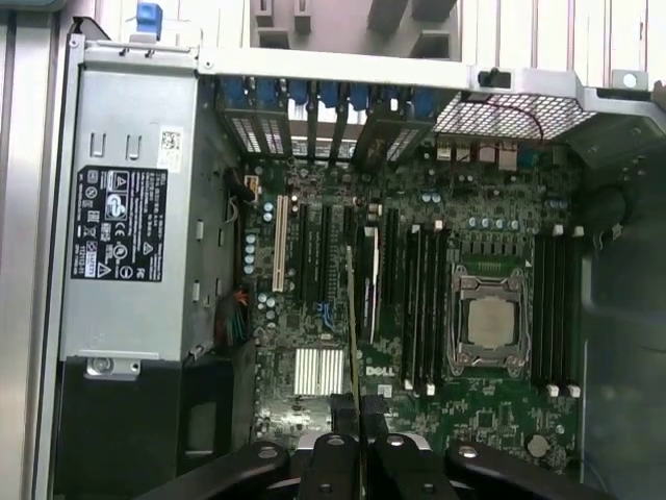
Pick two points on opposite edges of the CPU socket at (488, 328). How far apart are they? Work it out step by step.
True span ≈ 8.3 cm
Opposite edges: (487, 367), (490, 277)
Span in pixels = √((490 - 487)² + (367 - 277)²) = 90 px
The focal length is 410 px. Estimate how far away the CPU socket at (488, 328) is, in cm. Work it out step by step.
Distance from the camera = focal length × true span / span in pixels = 410 × 8.3 / 90 = 37.8 cm
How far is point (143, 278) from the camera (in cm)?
23.0
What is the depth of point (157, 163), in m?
0.233
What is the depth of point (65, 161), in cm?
22.7
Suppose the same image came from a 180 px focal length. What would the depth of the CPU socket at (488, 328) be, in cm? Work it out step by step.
Distance from the camera = focal length × true span / span in pixels = 180 × 8.3 / 90 = 16.6 cm
